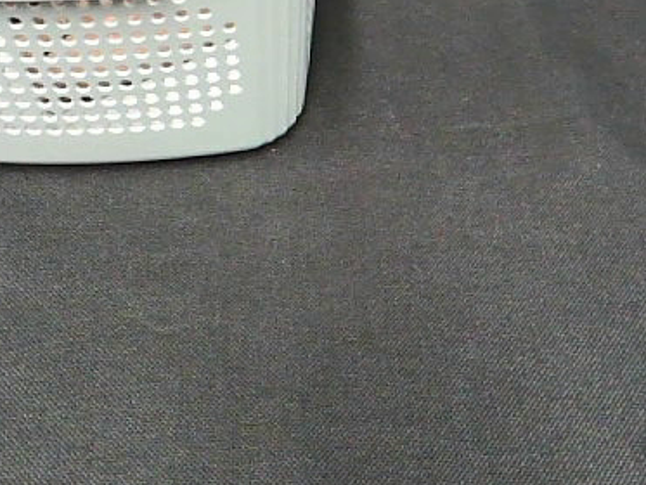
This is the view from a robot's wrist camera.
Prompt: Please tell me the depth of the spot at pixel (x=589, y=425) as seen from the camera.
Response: 0.375m

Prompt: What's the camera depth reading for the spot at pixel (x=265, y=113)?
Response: 0.434m

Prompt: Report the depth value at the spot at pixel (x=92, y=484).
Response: 0.362m

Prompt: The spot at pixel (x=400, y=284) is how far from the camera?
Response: 0.414m

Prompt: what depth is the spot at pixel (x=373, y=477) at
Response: 0.364m

